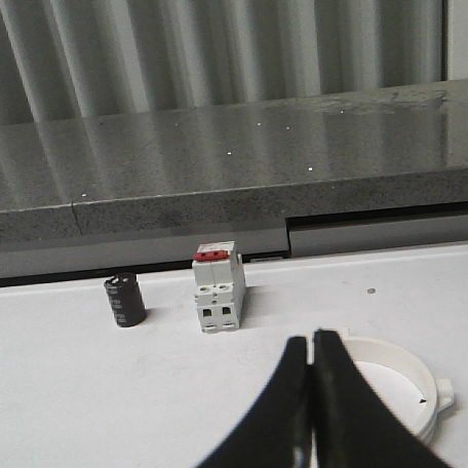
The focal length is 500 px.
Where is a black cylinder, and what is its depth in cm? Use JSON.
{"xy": [125, 300], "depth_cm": 48.9}
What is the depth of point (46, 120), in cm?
110.6
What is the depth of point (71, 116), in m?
1.137
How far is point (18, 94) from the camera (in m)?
1.111
